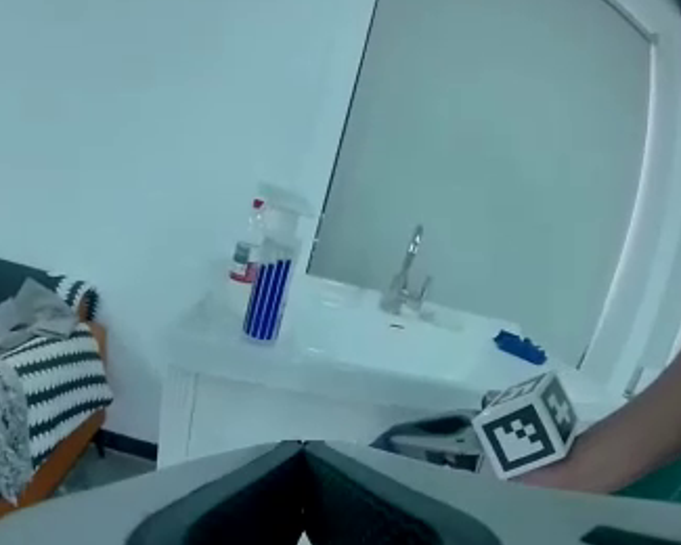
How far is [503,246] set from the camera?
1.209 metres

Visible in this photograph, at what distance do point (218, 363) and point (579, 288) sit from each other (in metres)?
1.608

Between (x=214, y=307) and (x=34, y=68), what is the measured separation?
1025 millimetres

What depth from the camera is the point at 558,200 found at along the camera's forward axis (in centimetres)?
122.6

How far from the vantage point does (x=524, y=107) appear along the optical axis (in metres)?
1.119

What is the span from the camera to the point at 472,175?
1127mm

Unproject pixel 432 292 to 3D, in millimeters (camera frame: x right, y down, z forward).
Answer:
(347, 73, 1185)

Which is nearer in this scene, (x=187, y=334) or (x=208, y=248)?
(x=187, y=334)

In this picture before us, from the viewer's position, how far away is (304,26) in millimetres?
777

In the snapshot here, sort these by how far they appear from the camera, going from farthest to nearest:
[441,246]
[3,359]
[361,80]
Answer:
[441,246] → [361,80] → [3,359]

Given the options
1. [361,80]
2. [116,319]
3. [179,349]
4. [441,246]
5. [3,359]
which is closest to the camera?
[179,349]

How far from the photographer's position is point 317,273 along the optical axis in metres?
1.090

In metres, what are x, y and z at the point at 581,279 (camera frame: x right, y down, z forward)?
(1.136, 0.023, 1.340)

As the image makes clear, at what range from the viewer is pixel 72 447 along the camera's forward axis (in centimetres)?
64.6

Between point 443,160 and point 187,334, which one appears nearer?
point 187,334

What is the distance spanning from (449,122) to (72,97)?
123.9 cm

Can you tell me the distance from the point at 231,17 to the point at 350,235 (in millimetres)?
774

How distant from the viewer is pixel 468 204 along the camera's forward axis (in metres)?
1.146

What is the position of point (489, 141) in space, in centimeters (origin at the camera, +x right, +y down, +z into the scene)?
(56.3, -48.8, 111.6)

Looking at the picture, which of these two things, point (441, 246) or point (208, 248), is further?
point (441, 246)

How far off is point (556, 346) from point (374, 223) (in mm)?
1101

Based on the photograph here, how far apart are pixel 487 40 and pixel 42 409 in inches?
70.01

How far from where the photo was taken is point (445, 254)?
1.165 m
